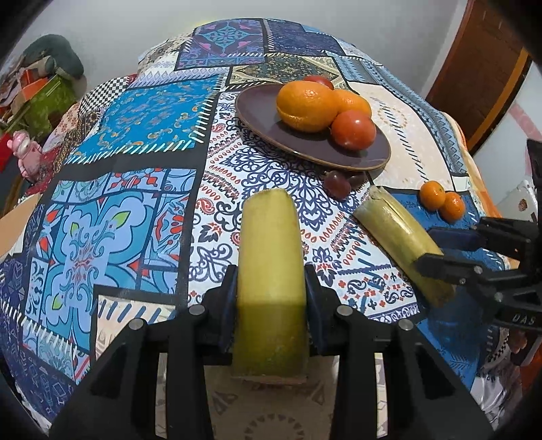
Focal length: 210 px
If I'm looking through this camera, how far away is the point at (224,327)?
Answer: 7.2 cm
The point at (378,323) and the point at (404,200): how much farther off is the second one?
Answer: 12.3 cm
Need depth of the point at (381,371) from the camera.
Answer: 8.7 cm
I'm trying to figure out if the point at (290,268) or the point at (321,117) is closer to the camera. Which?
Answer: the point at (290,268)
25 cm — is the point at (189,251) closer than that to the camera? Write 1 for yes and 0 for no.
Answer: 1
